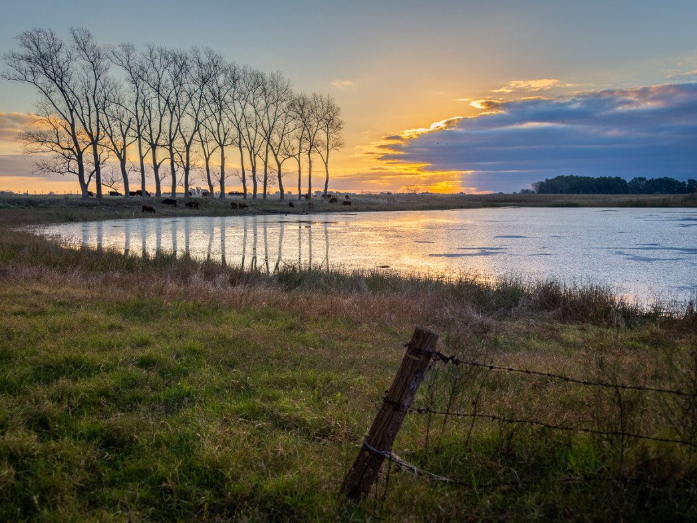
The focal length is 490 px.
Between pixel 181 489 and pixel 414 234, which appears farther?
pixel 414 234

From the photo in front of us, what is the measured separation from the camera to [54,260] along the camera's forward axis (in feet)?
49.8

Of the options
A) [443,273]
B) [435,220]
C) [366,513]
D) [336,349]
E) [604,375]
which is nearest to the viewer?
[366,513]

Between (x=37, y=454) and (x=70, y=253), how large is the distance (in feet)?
49.0

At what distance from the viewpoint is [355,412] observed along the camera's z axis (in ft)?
16.6

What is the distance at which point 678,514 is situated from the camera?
286cm

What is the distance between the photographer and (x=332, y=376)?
618cm

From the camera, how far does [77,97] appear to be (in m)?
53.2

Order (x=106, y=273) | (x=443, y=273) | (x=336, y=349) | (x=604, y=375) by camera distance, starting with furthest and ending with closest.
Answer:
(x=443, y=273) > (x=106, y=273) > (x=336, y=349) > (x=604, y=375)

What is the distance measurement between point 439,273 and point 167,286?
9134 mm

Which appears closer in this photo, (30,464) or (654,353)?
(30,464)

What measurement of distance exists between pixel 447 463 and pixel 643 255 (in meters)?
20.8

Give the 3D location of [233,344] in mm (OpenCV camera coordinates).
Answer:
(-1689, 1218, 7239)

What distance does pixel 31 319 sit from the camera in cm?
763

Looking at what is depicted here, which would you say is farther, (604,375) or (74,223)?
(74,223)

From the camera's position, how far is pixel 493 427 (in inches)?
174

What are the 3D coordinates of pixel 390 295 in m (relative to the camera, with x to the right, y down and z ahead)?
(1.03, 0.83, 12.26)

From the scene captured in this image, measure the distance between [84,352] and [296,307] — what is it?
4637 mm

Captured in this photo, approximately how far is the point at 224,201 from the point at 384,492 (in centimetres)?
6245

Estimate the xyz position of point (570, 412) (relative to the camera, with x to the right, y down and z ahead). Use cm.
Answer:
(201, 136, 451)

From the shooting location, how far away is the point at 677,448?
11.0 ft

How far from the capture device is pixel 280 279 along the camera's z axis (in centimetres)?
1466

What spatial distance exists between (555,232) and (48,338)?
32.2 m
